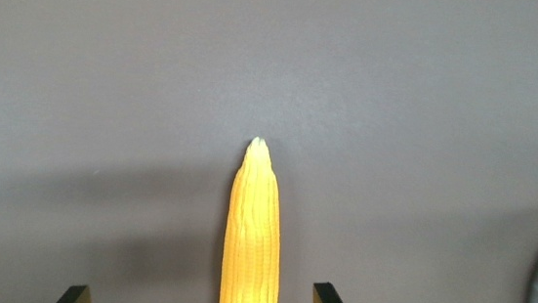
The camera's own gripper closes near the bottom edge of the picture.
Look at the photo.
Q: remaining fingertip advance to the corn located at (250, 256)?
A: 6 in
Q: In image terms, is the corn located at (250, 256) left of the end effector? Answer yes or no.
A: No
